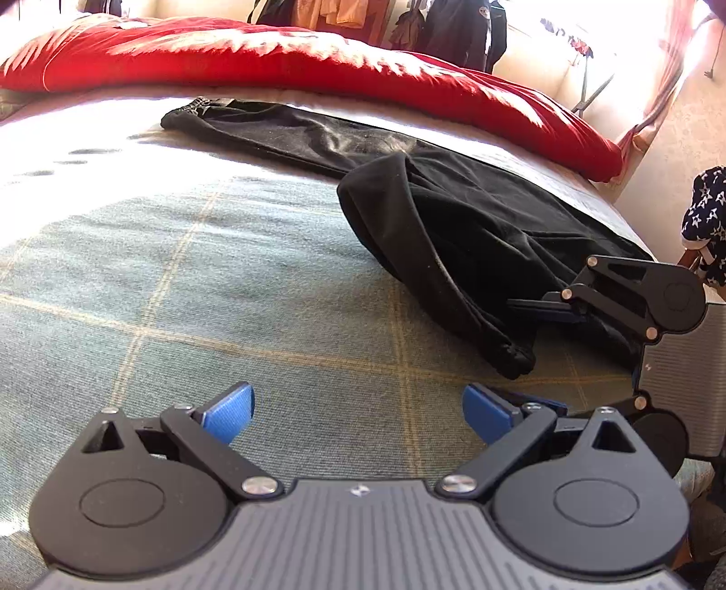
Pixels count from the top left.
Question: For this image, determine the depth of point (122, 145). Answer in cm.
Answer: approx. 31.0 centimeters

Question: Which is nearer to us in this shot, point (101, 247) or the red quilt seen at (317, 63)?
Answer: point (101, 247)

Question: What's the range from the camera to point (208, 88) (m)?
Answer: approx. 0.509 meters

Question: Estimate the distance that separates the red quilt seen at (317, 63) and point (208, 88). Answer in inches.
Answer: approx. 8.6 inches

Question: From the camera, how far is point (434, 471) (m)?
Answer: approx. 0.163 meters

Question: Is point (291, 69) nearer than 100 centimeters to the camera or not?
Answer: yep

